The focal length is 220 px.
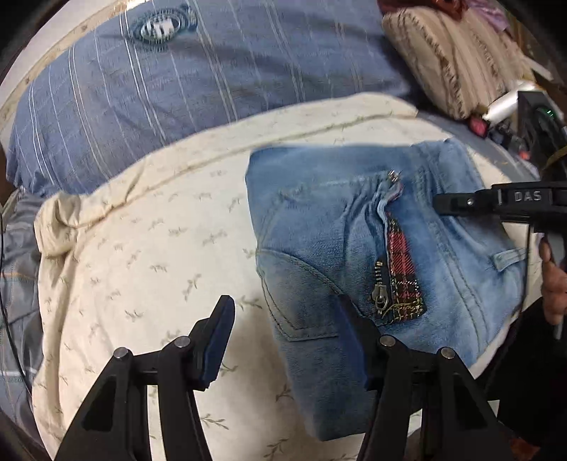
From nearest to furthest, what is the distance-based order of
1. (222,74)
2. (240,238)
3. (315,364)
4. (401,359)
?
(401,359), (315,364), (240,238), (222,74)

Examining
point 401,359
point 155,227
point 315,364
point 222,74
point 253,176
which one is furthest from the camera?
point 222,74

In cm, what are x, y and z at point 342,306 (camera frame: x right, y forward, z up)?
(3.0, 10.0, -3.1)

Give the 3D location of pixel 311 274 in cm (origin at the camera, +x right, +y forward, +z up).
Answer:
(1.7, 12.3, -1.8)

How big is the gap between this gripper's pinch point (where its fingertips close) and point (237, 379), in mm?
72

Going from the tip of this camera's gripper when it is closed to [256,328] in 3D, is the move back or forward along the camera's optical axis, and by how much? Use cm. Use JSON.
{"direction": "forward", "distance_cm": 2.3}

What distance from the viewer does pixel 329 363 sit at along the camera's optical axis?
10.1cm

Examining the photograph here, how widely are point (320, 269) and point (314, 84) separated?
44.1cm

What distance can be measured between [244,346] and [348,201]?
0.13m

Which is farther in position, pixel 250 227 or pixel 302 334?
pixel 250 227

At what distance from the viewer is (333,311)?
11.0 cm

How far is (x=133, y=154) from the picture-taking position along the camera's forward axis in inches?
13.35

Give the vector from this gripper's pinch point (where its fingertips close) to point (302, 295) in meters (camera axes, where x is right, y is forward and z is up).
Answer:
(0.012, -0.011, 0.005)

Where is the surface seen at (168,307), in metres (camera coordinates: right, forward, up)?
(-0.103, 0.171, -0.057)

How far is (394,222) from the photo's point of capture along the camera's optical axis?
12.6cm

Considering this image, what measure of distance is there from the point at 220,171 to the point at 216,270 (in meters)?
0.16

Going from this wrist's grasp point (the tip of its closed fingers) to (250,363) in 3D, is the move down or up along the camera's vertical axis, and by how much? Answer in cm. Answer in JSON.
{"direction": "down", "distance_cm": 5.2}

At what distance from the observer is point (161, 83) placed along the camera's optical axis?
0.29 meters

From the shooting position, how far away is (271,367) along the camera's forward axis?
13.7 cm

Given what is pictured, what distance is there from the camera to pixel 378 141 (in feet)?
0.88

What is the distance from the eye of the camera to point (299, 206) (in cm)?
14.7

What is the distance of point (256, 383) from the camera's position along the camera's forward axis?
131 mm

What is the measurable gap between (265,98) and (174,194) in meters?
0.27

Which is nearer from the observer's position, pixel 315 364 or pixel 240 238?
pixel 315 364

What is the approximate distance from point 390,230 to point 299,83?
0.41 m

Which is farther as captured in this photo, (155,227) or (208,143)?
(208,143)
